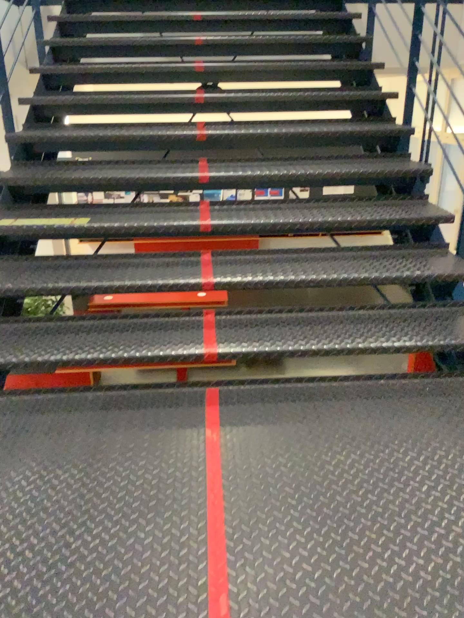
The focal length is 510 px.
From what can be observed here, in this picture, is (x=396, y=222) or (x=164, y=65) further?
(x=164, y=65)

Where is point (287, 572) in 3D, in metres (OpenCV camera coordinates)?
(0.13, 0.63, 1.19)

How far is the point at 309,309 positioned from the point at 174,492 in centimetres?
103

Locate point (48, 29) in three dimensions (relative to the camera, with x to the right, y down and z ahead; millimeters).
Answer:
(-1227, -1837, 3457)

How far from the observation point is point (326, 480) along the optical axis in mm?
1479

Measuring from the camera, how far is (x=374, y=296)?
2271 millimetres

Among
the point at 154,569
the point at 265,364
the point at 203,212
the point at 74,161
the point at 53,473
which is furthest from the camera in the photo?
the point at 74,161

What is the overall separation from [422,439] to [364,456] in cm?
22

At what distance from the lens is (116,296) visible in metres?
2.09

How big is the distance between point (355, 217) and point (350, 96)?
1035mm

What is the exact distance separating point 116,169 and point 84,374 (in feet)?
3.99

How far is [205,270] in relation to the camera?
2.21 metres

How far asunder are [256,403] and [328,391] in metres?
0.29

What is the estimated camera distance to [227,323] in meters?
2.05

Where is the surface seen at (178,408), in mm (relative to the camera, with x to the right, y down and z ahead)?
(-186, 377, 1835)

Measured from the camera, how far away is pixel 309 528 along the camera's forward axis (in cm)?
131

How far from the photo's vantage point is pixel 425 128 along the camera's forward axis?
287cm

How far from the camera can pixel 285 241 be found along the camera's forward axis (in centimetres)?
236

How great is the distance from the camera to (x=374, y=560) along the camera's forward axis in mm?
1221

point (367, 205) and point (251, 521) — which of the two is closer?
point (251, 521)

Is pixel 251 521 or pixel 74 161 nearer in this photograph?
pixel 251 521

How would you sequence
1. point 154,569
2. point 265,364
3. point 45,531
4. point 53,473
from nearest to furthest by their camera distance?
point 154,569, point 45,531, point 53,473, point 265,364

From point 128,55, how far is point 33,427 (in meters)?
2.54
